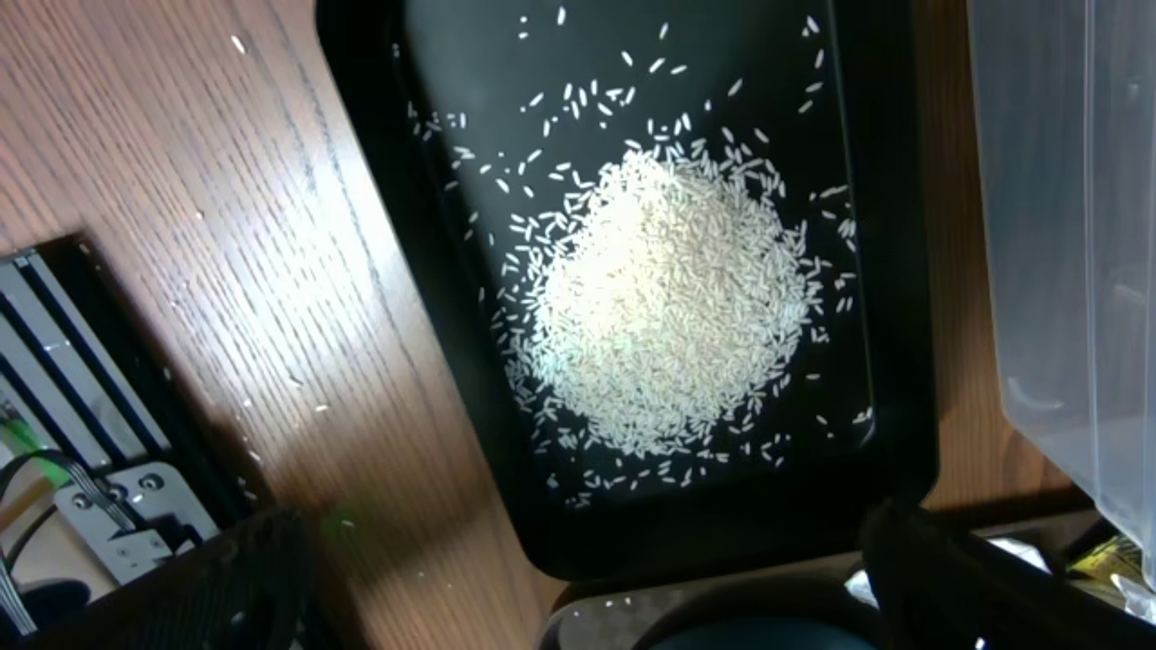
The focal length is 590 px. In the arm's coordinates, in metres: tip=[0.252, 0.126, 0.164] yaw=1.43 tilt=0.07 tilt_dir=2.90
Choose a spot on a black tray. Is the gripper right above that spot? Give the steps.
Black tray: pixel (427, 55)
Where the gripper would land: (577, 255)
Gap right in the image ~ -0.059 m
Gap up in the image ~ 0.079 m
Image right, in the arm's axes = (cos(yaw), sin(yaw)) = (cos(1.43), sin(1.43)) = (0.140, 0.990)
Image up, in the arm's axes = (-sin(yaw), cos(yaw)) = (-0.990, 0.140)
Move = gap right * image right + gap up * image up = -0.059 * (0.140, 0.990) + 0.079 * (-0.990, 0.140) = (-0.086, -0.047) m
Goal = tip + move = (0.252, 0.126) + (-0.086, -0.047) = (0.166, 0.079) m
Distance to move = sqrt((-0.086)**2 + (-0.047)**2) = 0.098 m
Lined up (within 0.02 m)? 0.098 >= 0.02, so no
